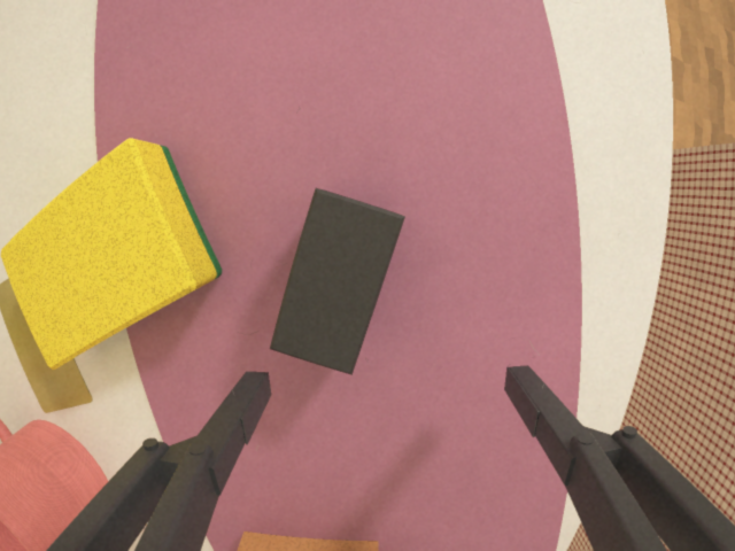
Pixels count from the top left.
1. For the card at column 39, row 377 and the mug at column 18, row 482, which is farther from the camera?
The card.
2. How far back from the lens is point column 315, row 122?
156 mm.
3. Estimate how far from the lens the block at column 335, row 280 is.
128 mm.
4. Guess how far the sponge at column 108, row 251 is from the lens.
135 mm.
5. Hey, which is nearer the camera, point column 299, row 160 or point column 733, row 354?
Point column 299, row 160.
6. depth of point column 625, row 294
170 mm.
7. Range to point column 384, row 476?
187 mm.
